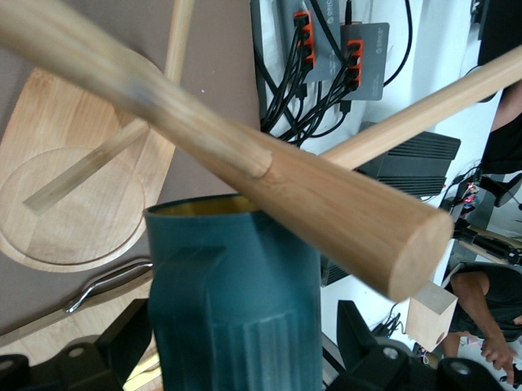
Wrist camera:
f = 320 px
Sliding the thick wooden peg located at (x=326, y=204) over to the cup located at (x=236, y=302) would move it in the image in this vertical direction: down.
To place the thick wooden peg located at (x=326, y=204) at the cup located at (x=236, y=302), the robot would have to move it horizontally to the left in the image.
